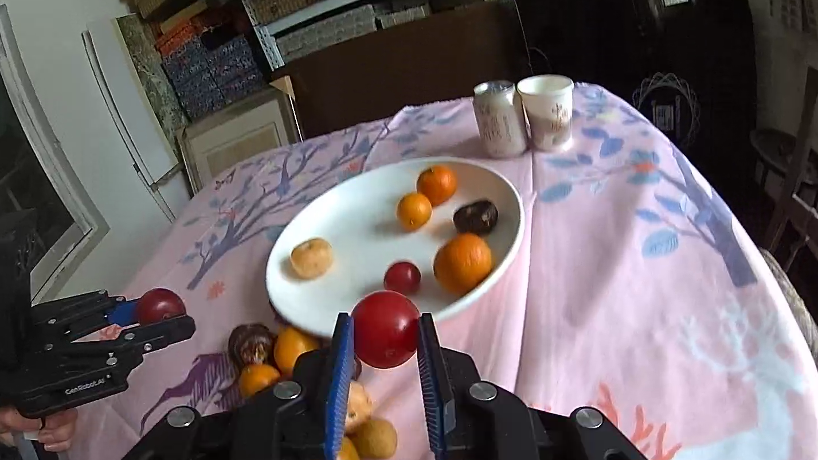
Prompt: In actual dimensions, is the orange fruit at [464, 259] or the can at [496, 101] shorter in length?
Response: the orange fruit

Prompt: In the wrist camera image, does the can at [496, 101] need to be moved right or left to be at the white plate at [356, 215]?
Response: left

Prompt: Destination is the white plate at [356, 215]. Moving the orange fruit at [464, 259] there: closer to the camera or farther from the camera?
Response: farther

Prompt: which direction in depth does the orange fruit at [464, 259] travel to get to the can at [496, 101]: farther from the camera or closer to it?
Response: farther

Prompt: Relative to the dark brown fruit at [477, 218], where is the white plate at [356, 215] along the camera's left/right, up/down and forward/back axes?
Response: left 11.8 cm; up 0.8 cm; forward 10.7 cm

